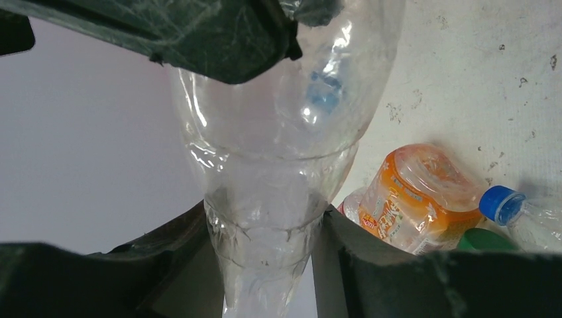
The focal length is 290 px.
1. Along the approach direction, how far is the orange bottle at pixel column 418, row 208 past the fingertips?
about 0.067 metres
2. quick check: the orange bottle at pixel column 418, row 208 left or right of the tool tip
right
